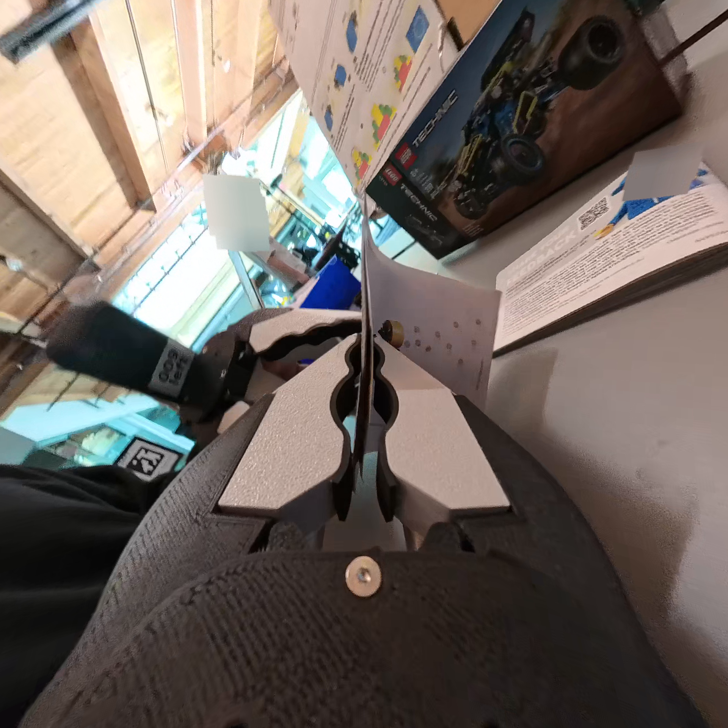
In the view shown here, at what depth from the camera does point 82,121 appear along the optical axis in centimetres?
317.8

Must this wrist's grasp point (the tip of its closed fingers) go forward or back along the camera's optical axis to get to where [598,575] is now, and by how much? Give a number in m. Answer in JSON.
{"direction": "back", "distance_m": 0.099}

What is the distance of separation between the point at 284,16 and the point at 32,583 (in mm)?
834

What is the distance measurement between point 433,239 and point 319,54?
379 mm

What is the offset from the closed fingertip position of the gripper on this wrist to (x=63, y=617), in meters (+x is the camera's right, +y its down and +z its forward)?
(-0.210, 0.192, 0.061)

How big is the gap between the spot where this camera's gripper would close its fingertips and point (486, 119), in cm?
25.2

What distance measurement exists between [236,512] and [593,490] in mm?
140

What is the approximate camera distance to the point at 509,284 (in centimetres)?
25.9

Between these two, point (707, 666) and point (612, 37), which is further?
point (612, 37)

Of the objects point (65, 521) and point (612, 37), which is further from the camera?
point (65, 521)

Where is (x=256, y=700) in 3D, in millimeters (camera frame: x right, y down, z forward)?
(-13, 42, 38)

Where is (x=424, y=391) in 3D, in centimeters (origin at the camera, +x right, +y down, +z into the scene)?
(1.9, 0.9, 9.7)

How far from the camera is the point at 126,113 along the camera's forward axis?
3211mm

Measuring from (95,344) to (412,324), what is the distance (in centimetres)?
18.0

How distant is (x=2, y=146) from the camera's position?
8.724ft

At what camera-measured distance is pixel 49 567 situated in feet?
0.783

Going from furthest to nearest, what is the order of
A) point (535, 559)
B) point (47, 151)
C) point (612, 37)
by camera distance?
point (47, 151) > point (612, 37) > point (535, 559)

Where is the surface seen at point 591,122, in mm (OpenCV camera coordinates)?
(176, -187, 236)

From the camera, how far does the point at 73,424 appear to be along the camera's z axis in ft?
16.225

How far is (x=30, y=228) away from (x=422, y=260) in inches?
196.63

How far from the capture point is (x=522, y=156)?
0.905 feet

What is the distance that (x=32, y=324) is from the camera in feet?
13.268

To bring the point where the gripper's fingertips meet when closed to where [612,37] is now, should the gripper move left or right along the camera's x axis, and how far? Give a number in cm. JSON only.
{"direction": "right", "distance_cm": 16.2}

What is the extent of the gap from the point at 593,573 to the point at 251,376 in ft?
0.726

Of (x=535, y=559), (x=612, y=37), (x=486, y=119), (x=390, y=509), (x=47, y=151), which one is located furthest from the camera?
(x=47, y=151)

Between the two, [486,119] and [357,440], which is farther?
[486,119]

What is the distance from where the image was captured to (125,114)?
10.533 feet
